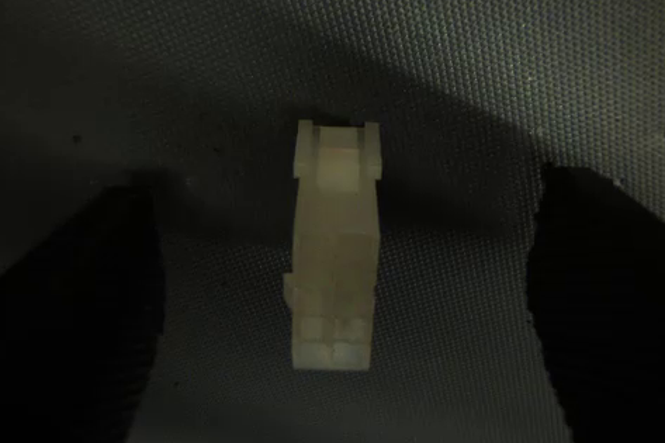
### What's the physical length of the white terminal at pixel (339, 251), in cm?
Looks like 3.1 cm.

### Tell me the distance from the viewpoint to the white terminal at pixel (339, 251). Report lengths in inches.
Close to 3.9 in.

